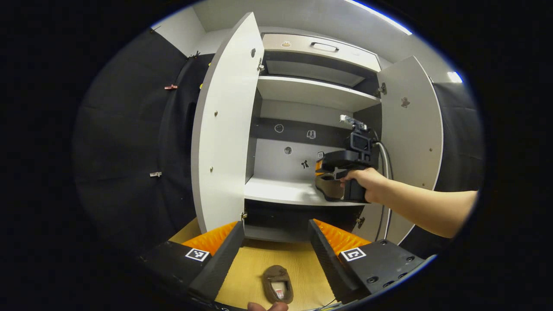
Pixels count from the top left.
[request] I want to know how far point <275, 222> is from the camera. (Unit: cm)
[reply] Looks like 55.2 cm.
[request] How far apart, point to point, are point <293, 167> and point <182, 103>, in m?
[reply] Straight line: 0.946 m.
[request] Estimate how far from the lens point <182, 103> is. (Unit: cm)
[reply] The camera is 77.6 cm from point <182, 103>.
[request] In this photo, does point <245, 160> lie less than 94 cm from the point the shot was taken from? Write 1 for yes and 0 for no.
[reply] 1
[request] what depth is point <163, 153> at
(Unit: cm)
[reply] It's roughly 75.3 cm from the lens.
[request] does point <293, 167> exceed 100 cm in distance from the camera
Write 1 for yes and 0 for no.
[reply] 0
